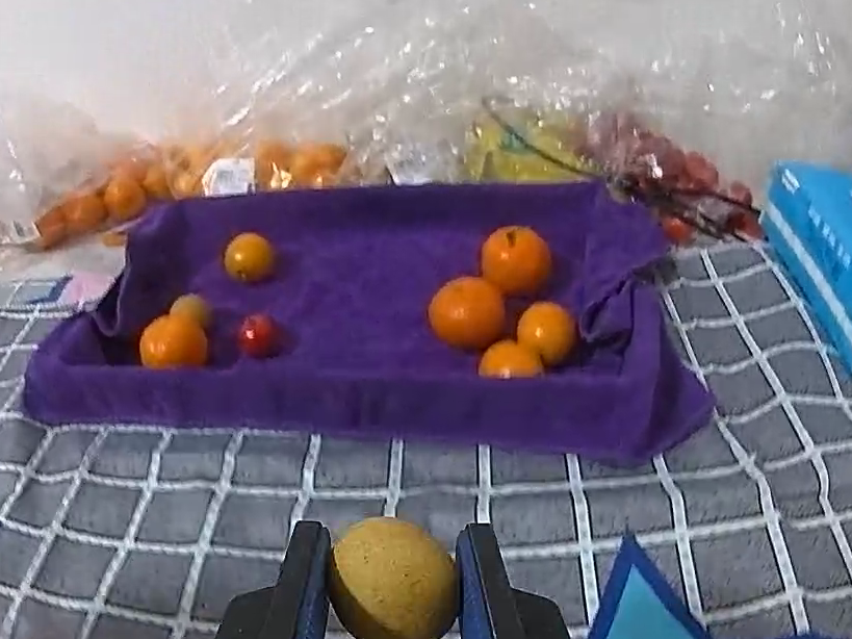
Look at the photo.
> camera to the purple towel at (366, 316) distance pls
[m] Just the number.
0.390
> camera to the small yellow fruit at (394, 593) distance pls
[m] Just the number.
0.101
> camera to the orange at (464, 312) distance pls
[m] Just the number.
0.342
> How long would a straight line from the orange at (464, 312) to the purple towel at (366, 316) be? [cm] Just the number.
7.3
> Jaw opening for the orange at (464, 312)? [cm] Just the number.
4.2
